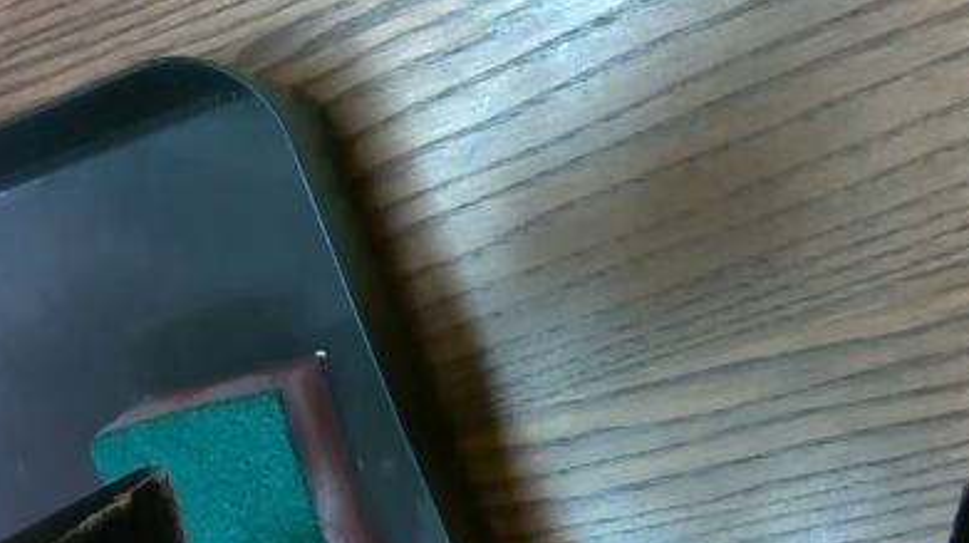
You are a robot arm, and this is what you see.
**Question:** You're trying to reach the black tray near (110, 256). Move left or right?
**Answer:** Left, judging by the image.

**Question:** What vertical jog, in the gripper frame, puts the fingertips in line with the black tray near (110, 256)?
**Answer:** It's 31 mm down in the gripper's frame.

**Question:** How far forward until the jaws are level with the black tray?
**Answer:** 127 mm along the approach axis.

